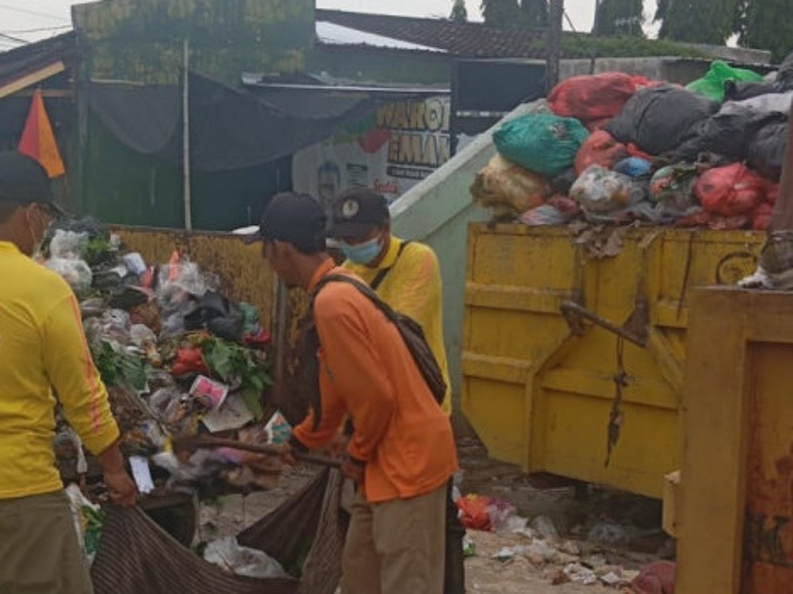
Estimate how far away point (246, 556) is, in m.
4.621
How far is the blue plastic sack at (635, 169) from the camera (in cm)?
619.9
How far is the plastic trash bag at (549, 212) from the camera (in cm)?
633.6
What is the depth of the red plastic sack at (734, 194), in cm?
559.8
